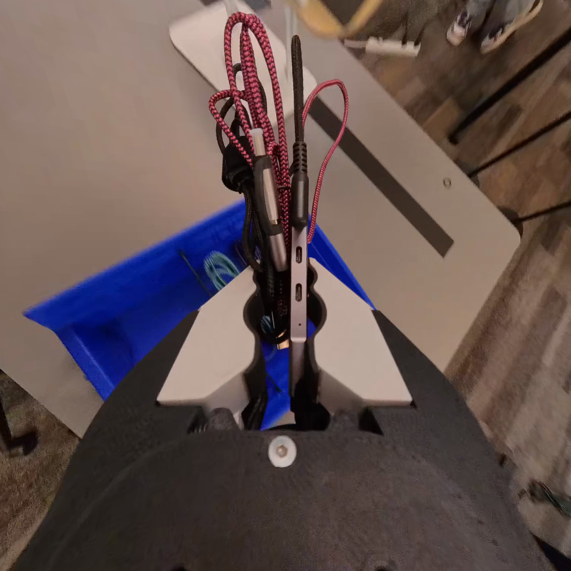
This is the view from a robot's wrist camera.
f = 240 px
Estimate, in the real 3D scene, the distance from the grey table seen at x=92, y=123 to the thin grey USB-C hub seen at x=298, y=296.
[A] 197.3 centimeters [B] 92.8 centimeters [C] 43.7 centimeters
C
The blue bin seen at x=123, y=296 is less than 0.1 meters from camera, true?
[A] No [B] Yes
A
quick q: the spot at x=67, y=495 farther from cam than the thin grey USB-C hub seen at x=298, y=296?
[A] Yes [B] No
B
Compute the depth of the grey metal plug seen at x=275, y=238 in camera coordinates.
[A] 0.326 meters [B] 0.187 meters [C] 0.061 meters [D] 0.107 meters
D
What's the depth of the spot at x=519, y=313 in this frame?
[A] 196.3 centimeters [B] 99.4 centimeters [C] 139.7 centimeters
C
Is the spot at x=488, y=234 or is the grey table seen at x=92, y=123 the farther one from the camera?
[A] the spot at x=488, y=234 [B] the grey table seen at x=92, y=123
A
